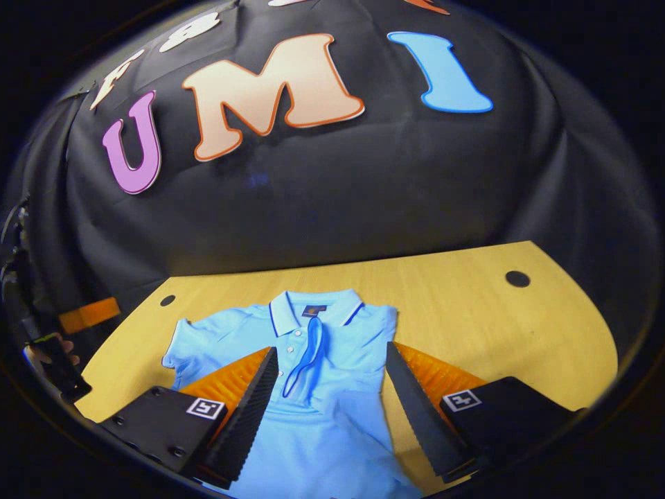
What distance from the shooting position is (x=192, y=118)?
31.3 centimetres

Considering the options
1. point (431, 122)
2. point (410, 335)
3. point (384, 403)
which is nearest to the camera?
point (384, 403)

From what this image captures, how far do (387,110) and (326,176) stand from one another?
18.9cm

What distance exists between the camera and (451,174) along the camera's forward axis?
37.1 centimetres

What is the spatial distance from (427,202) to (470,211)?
0.109 meters

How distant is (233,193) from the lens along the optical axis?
41.5 cm

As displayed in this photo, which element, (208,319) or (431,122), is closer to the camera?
(431,122)

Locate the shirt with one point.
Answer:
(329, 346)

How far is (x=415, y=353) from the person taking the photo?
0.119 m

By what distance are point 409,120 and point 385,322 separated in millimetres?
396

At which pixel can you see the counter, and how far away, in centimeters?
(494, 326), 24.5 centimeters

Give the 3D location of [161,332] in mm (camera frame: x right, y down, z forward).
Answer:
(-391, 212, 359)

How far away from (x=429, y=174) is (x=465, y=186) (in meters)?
0.088

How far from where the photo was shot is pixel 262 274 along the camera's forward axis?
520 millimetres

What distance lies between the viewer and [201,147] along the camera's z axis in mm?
352

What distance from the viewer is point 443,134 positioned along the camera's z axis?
33.2 cm

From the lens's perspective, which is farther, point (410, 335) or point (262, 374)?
point (410, 335)

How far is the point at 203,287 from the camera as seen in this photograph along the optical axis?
1.662 ft

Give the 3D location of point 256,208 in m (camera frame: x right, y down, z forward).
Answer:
(-0.157, -0.096, 0.434)
